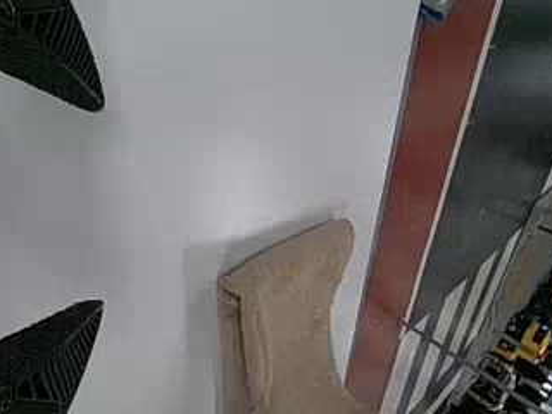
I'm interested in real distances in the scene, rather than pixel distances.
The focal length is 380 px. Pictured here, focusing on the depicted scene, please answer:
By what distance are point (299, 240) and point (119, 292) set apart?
0.18m

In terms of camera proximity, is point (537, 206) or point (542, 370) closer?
point (537, 206)

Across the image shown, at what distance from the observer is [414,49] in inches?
75.82

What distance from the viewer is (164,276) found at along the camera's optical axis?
30.2cm

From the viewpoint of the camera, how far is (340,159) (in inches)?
16.13

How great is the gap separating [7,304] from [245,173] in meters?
0.20

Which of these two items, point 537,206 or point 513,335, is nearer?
point 537,206

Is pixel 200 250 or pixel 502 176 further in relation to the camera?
pixel 502 176

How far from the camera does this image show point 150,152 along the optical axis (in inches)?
9.93

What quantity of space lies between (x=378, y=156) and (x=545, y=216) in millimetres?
7303

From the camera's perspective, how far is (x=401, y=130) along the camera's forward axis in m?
2.14

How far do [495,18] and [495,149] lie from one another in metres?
1.31

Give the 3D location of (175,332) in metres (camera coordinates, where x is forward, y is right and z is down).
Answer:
(0.336, -0.093, 0.114)

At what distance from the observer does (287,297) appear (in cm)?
38.9

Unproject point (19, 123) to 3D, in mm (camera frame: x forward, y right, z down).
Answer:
(190, -138, -45)

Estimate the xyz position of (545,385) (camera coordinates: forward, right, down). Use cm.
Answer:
(803.1, 554.7, 368.6)

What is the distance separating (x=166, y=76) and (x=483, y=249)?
496.6 centimetres

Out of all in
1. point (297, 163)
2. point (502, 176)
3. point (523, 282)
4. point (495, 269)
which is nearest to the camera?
point (297, 163)

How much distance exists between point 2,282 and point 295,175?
0.25m

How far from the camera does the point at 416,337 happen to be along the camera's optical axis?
3.92m

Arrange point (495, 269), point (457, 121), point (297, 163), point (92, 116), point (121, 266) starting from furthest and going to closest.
point (495, 269) → point (457, 121) → point (297, 163) → point (121, 266) → point (92, 116)

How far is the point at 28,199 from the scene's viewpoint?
0.683 ft

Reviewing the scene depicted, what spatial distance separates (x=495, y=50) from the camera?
2622 millimetres
